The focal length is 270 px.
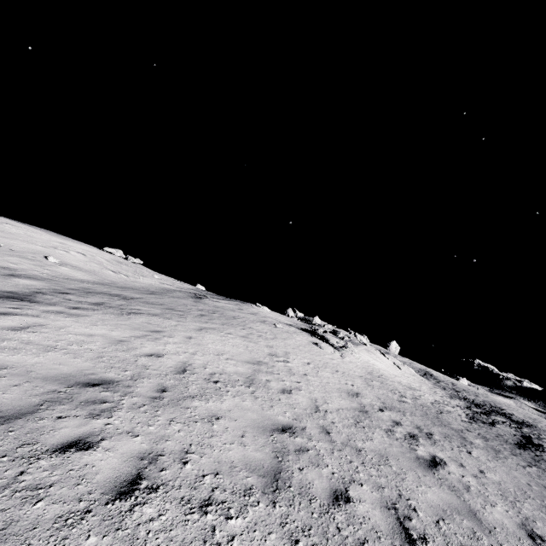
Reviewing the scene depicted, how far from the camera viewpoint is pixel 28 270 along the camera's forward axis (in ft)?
42.0

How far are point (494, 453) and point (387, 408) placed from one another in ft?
11.7

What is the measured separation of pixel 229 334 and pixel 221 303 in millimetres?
8547

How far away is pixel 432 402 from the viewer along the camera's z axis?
48.5ft

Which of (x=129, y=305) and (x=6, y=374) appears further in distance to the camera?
(x=129, y=305)

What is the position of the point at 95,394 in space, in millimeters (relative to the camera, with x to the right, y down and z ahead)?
(-3400, 2324, 5219)

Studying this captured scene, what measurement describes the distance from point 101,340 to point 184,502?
5.74m

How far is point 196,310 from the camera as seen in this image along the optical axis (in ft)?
50.3

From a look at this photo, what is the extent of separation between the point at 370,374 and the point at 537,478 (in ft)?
23.0

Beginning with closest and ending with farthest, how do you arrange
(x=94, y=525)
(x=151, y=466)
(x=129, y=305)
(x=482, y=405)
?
(x=94, y=525)
(x=151, y=466)
(x=129, y=305)
(x=482, y=405)

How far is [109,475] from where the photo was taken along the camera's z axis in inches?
139

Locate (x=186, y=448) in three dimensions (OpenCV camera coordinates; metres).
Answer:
(-1.43, 2.89, 4.50)

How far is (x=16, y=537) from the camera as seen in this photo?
8.36 feet

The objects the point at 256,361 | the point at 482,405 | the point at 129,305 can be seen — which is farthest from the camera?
the point at 482,405

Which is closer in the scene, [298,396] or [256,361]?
[298,396]

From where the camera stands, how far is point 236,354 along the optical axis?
10391 millimetres

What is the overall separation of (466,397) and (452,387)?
459 cm

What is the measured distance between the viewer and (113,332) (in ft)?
28.1

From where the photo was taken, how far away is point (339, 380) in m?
12.1

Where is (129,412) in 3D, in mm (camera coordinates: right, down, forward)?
(-2625, 2547, 4984)

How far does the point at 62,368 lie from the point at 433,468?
351 inches

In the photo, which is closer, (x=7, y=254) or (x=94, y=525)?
(x=94, y=525)

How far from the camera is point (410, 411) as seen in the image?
1131 cm
